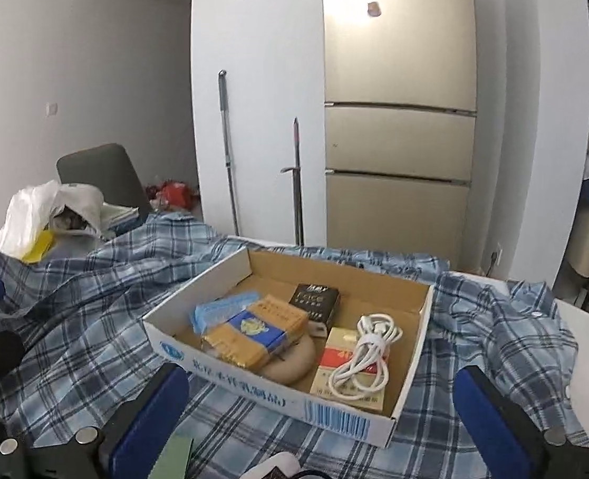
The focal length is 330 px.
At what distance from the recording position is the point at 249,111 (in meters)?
1.691

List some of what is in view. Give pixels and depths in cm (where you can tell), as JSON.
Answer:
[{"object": "coiled white cable", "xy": [367, 355]}, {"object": "red-gold pack", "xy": [328, 359], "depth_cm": 25.3}, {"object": "black pack", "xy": [314, 300], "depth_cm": 33.5}, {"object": "blue tissue pack", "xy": [220, 311]}, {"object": "shallow cardboard box", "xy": [417, 339]}, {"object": "gold-blue packet", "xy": [252, 334], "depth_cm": 26.5}]

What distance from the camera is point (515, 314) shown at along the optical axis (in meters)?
0.268

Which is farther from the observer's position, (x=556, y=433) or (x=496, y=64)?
(x=496, y=64)

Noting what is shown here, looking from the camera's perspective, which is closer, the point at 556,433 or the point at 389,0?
the point at 556,433

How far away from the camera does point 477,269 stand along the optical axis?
1.535 metres

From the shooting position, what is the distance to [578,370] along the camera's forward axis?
22.3cm

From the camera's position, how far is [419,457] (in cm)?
18.0

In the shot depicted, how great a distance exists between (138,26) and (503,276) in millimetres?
3639

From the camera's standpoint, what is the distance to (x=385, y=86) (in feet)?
3.196

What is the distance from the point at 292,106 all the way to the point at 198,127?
1.995ft

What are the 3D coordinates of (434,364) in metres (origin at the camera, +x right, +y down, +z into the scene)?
(0.128, 0.114, 0.262)

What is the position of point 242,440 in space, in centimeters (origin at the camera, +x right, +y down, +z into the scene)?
(-4.1, 14.8, 20.6)

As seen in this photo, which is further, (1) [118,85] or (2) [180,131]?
(2) [180,131]

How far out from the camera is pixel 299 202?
144.4 cm

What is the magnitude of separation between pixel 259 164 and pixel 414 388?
1672 millimetres

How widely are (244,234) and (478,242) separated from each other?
54.12 inches

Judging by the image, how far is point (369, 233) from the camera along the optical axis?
1.198 metres
